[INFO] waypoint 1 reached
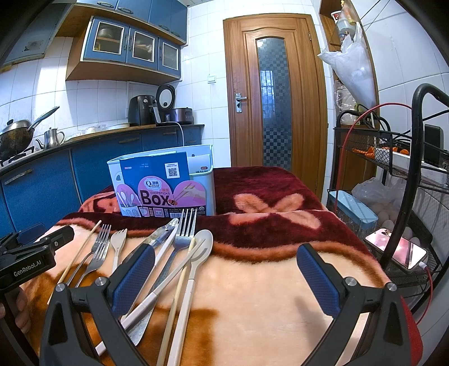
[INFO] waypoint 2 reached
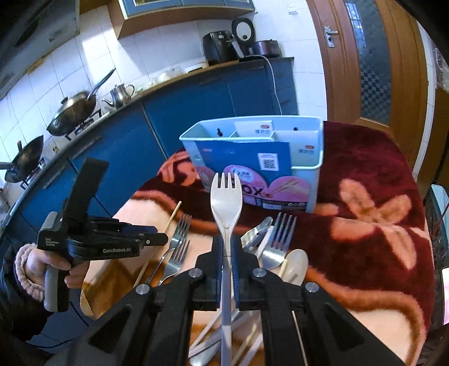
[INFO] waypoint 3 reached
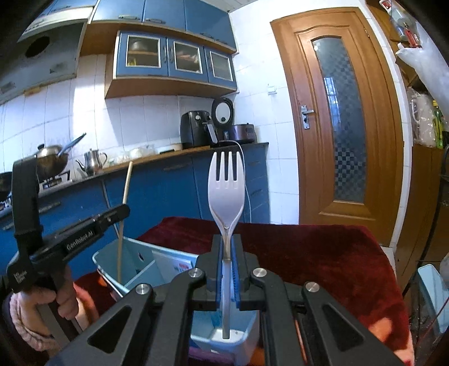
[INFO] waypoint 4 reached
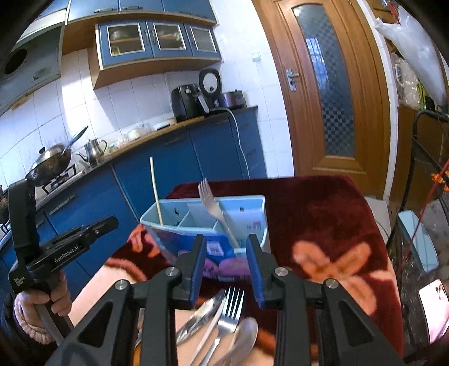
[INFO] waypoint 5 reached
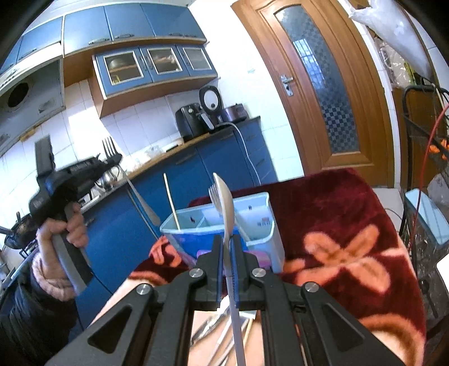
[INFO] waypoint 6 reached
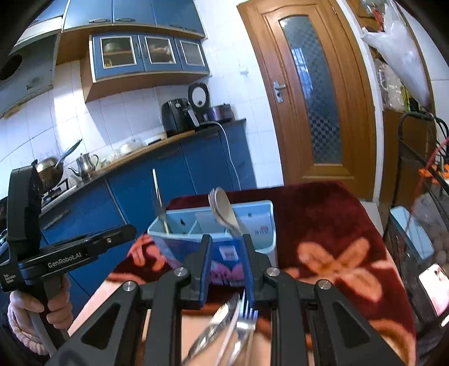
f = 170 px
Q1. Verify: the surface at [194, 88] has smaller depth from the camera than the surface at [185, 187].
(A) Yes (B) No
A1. (B) No

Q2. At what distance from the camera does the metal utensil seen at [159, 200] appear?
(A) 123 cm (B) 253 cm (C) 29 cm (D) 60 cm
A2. (C) 29 cm

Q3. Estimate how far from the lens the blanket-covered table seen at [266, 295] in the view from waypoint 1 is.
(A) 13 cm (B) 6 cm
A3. (A) 13 cm

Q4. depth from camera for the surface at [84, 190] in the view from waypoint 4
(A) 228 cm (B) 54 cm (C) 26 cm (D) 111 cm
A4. (B) 54 cm

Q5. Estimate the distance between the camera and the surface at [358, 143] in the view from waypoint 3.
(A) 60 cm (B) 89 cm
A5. (B) 89 cm

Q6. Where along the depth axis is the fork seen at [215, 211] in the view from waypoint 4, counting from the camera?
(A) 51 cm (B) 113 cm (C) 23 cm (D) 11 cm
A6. (C) 23 cm

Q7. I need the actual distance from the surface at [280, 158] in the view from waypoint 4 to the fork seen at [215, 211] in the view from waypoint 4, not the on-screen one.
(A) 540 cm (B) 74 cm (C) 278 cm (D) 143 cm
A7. (D) 143 cm

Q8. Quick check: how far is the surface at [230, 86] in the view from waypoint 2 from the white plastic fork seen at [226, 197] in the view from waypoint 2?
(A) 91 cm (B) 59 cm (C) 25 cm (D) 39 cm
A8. (A) 91 cm

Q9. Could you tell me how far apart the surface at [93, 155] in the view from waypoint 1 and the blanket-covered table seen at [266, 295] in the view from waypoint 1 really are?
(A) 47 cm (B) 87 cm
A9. (B) 87 cm

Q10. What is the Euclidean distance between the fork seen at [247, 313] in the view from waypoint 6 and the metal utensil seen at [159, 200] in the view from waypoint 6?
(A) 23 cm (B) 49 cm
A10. (A) 23 cm

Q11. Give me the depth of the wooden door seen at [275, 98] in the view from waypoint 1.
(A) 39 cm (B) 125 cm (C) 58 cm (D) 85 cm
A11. (B) 125 cm

